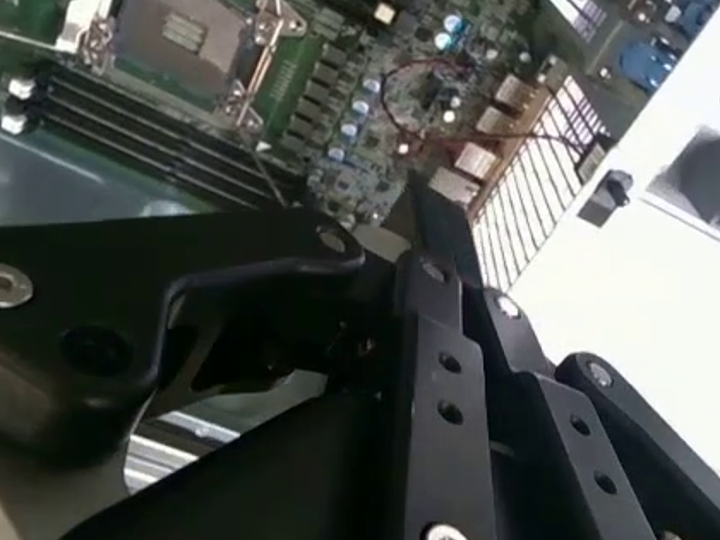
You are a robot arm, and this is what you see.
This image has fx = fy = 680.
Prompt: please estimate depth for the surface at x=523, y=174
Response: 11.2 inches.

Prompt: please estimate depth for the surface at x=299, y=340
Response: 4.3 inches.

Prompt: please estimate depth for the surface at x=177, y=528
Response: 2.5 inches.

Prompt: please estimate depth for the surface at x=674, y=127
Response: 7.3 inches.

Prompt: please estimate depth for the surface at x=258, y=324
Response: 4.0 inches.

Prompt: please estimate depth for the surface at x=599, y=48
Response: 8.6 inches.

